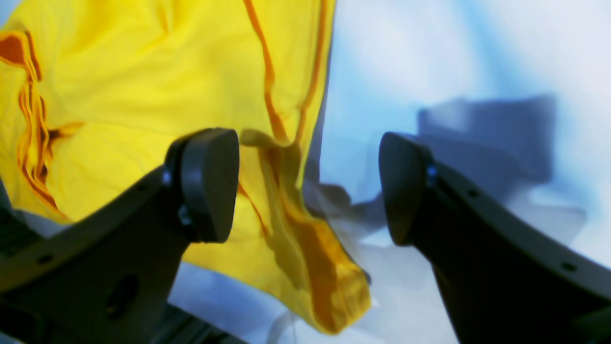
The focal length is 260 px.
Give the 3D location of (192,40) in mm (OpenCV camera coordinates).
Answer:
(-54, -63, 124)

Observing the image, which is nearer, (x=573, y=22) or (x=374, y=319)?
(x=573, y=22)

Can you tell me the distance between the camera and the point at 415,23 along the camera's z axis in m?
0.096

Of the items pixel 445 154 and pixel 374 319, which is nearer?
pixel 445 154

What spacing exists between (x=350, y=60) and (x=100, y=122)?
0.160 metres

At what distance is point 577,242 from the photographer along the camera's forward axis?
9.6 centimetres

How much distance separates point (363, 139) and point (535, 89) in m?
0.062

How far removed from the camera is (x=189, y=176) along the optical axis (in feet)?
0.235

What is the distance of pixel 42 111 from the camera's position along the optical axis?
216mm

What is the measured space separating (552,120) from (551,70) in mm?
16

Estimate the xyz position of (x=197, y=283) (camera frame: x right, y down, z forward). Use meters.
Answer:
(-0.098, 0.100, 0.235)

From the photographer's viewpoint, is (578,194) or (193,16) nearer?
(578,194)

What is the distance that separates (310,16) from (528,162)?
101 millimetres

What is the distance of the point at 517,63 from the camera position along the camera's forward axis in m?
0.087

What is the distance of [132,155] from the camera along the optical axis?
0.548ft

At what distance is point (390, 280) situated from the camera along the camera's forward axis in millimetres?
141

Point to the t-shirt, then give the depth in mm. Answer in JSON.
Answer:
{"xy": [143, 86], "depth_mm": 139}

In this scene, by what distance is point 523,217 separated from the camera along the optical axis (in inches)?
3.97
